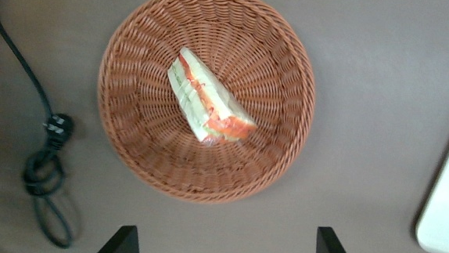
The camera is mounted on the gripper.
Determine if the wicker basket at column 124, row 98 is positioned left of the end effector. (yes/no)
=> Yes.
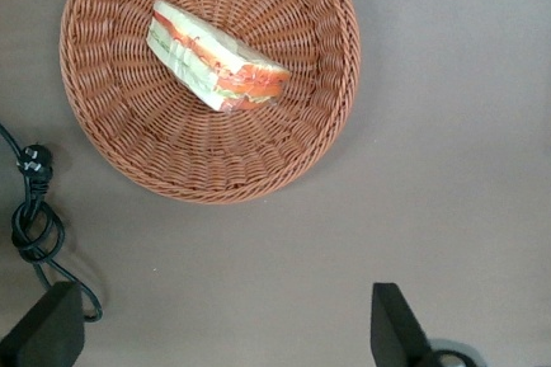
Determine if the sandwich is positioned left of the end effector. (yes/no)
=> Yes.
